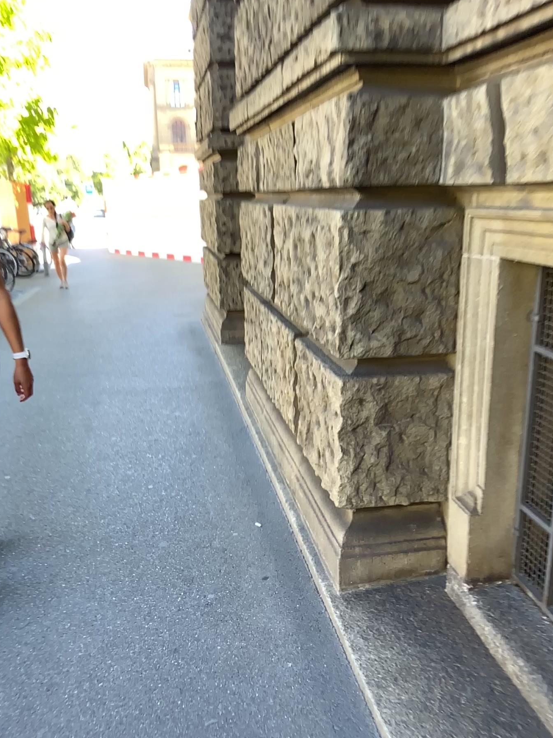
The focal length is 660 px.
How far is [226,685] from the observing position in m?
1.88

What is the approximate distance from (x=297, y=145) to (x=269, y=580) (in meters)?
1.57

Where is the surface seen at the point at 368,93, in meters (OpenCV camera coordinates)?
(0.26, -0.78, 1.87)

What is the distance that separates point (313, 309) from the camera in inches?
90.2

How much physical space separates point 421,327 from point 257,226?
1.51 metres

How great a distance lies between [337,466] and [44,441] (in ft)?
7.69

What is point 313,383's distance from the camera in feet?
7.79

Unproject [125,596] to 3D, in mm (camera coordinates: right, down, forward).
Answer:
(-538, 807, 2344)

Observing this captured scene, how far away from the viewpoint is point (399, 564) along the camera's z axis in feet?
7.33

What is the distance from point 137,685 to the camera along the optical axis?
1.91m

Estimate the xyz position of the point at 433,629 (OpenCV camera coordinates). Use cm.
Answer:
(47, 78, 199)

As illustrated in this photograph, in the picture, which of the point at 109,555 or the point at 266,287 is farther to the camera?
the point at 266,287

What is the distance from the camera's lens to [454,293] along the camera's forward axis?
2.03 metres

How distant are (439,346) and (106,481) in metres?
1.94

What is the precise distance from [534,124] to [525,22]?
0.22 m

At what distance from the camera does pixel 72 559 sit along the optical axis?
260 cm

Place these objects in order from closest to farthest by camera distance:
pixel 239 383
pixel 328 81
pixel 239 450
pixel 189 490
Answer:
pixel 328 81, pixel 189 490, pixel 239 450, pixel 239 383

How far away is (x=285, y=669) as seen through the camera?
1.93 metres

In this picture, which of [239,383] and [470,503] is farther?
[239,383]

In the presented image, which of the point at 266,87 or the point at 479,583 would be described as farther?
the point at 266,87

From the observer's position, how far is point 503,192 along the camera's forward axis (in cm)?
168

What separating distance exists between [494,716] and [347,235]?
1.33m

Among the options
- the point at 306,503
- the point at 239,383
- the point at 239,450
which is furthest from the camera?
the point at 239,383
